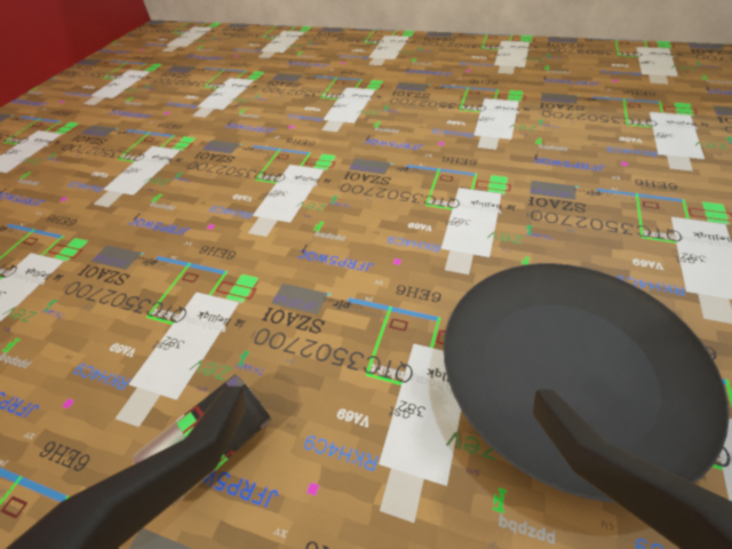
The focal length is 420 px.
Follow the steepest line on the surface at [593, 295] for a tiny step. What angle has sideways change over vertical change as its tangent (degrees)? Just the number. 67
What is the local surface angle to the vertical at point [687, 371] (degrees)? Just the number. 65
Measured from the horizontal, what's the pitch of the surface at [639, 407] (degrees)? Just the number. 0
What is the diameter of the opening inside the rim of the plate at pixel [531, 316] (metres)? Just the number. 0.14
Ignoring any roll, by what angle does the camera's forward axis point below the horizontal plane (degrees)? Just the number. 49
